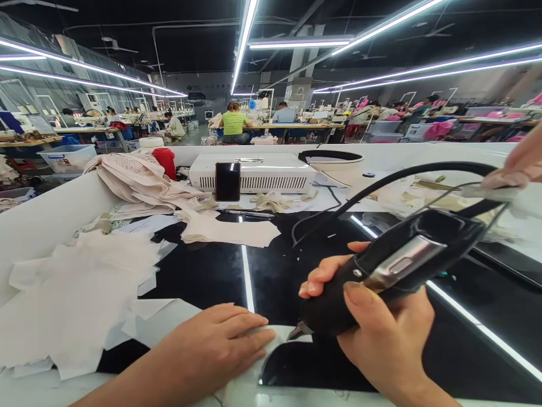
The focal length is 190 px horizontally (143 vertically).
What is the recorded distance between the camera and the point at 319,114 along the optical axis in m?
3.272

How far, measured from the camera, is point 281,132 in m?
3.418

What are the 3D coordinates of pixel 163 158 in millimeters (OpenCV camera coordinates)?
(-362, -207, 570)

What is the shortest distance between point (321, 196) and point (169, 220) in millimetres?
480

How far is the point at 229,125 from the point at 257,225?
2.703 meters

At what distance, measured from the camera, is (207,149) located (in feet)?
2.467

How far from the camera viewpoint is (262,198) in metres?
0.582

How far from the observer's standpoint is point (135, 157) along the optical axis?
18.64 inches

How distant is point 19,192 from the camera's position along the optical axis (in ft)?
3.476

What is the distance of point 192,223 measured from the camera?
401mm

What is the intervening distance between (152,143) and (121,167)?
11.04 inches

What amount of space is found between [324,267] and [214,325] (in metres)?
0.145

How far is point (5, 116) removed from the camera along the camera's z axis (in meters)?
1.166

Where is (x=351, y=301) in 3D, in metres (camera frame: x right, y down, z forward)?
(0.051, 0.087, 0.145)

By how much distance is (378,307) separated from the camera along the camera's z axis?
14.2 cm

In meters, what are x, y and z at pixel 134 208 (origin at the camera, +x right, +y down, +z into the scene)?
(-0.387, 0.020, 0.456)
